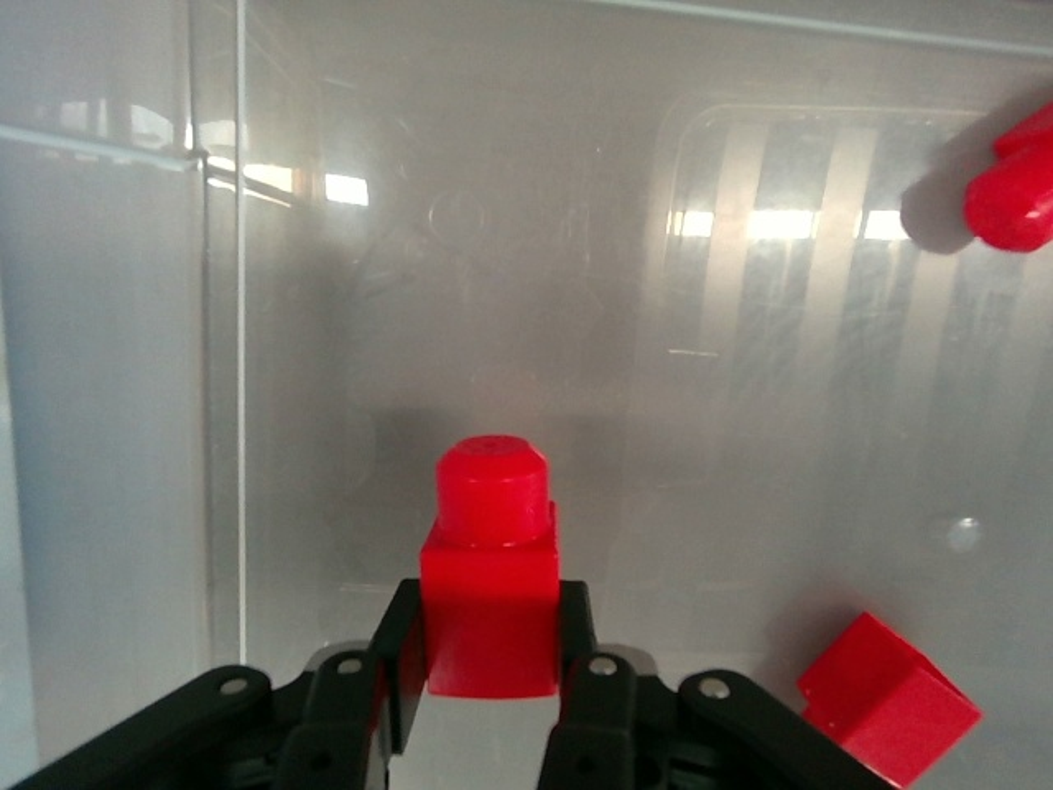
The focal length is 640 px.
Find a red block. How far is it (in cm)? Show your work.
Position in the image: (487, 575)
Edge pixels: (420, 566), (558, 566)
Apparent size = 558 - 420 = 138 px
True size ≈ 3.1 cm
Distance from the camera = focal length * true size / apparent size = 640 * 3.1 / 138 = 14.4 cm
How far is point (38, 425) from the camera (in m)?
0.206
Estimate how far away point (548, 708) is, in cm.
23.5
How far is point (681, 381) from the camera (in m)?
0.207
